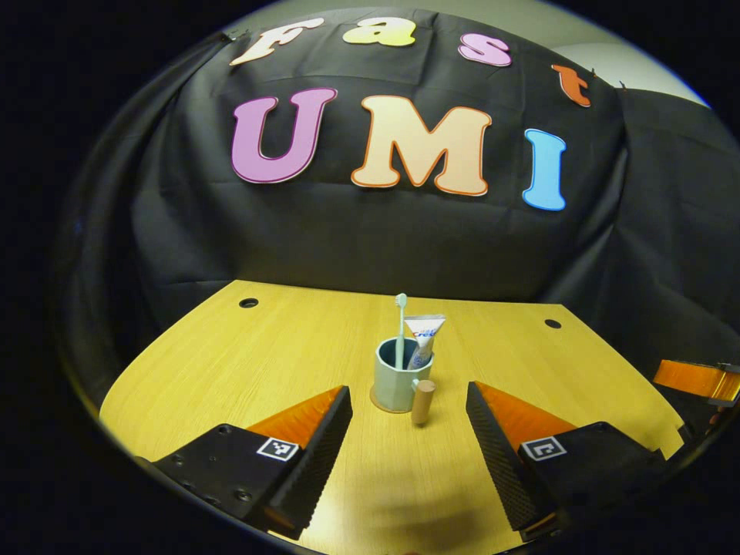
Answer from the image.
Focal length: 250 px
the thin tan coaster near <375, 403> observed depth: 32.1 cm
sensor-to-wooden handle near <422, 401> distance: 24.9 cm
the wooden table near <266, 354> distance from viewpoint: 41.2 cm
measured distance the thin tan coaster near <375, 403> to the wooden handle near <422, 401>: 10.1 cm
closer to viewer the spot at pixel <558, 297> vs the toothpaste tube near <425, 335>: The toothpaste tube near <425, 335>
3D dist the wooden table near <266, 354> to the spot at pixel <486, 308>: 55.6 cm
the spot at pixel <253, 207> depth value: 58.7 cm
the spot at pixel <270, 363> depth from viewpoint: 39.3 cm
